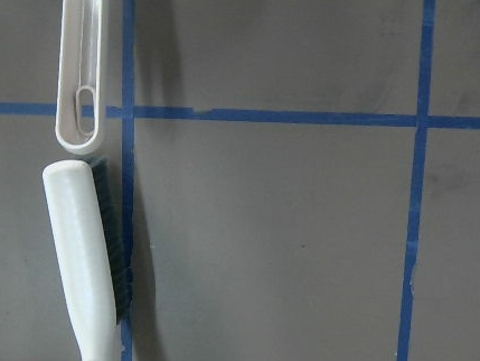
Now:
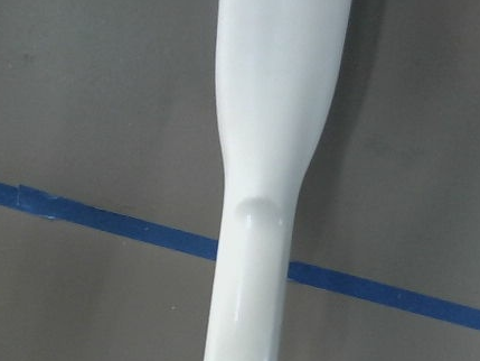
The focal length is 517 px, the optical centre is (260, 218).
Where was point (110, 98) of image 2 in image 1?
[44, 322]
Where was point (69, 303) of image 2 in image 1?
out of view
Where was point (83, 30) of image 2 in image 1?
[27, 297]
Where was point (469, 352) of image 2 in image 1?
out of view
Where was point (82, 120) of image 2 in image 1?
[34, 334]
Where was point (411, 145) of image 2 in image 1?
[181, 312]
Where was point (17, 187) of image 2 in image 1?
out of view
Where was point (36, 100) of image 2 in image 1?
[13, 330]
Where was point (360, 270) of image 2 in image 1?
out of view
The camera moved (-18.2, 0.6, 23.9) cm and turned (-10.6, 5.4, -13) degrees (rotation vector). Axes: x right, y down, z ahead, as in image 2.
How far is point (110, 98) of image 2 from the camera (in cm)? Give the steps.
In image 1: (44, 322)
Lens distortion: small
Without the rotation = (44, 322) rotated by (10.6, -5.4, 13) degrees = (-20, 170)
Parallax in x = -20 - 110 = -130 px
Pixels from centre = -20 - 260 = -280 px
Depth = (focal length * move right - pixels from centre * move ahead) / parallax = (517 * (-18.2) - (-280) * 23.9) / (-130) = (-9409.4 - (-6692)) / (-130) = -2717.4 / (-130) = 20.9 cm
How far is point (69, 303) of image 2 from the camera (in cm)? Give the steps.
In image 1: out of view, so can't triangulate
Depth ≈ 23.5 cm
